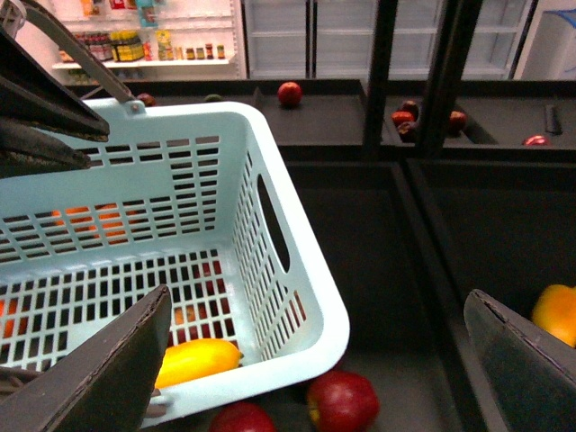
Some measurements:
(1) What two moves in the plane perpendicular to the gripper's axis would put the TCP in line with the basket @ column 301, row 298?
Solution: Right by 0.1 in / down by 4.4 in
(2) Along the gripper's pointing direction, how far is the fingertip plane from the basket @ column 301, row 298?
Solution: 4.9 in
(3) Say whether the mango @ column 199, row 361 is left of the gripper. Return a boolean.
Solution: True
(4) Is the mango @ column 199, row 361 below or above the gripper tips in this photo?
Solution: Below
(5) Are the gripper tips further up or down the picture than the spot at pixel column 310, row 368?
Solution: Up
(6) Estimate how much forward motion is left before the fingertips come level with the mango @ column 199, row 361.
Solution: 5.7 in
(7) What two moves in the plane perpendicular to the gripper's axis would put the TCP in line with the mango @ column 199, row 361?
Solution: Left by 3.6 in / down by 8.2 in
